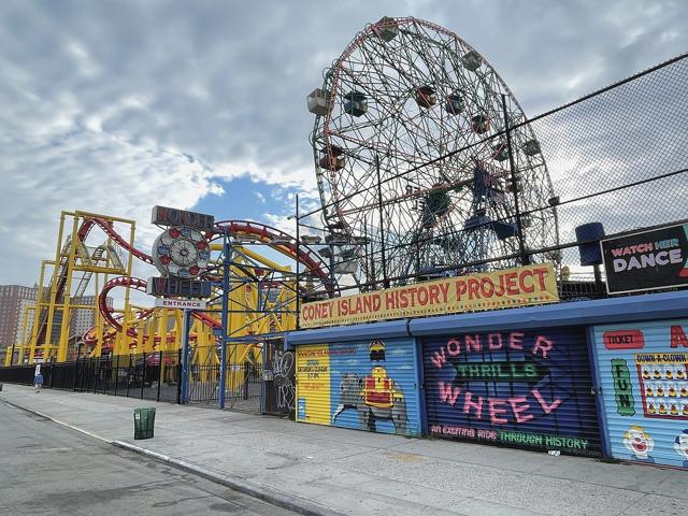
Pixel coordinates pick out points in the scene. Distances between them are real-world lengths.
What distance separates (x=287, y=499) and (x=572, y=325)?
5.89 metres

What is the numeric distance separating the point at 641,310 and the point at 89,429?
15683 millimetres

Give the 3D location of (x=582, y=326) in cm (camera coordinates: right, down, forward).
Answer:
(446, 128, 852)

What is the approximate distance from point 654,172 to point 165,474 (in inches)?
406

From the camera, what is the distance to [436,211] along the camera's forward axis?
30688mm

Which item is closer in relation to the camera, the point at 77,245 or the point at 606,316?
the point at 606,316

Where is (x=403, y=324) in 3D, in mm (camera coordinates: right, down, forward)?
(1468, 1627, 11195)

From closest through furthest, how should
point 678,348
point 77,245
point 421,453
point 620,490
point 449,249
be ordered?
point 620,490 < point 678,348 < point 421,453 < point 449,249 < point 77,245

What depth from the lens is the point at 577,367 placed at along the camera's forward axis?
28.0 feet

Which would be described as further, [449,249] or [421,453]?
[449,249]

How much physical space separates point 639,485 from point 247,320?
32.4m

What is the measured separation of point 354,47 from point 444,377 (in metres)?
28.8

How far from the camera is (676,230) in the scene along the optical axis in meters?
7.68

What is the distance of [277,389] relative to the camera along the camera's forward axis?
15641 mm

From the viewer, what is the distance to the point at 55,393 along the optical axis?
3184 centimetres

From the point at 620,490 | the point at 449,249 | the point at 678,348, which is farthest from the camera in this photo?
the point at 449,249

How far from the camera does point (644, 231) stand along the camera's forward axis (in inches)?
316

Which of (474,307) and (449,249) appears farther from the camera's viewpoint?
(449,249)

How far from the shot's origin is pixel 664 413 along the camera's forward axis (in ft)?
24.2

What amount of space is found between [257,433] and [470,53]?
4017 cm

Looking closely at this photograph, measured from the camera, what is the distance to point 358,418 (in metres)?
12.2

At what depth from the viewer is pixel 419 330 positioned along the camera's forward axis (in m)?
10.8

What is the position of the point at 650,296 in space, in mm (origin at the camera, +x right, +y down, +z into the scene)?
(5111, 636, 7578)
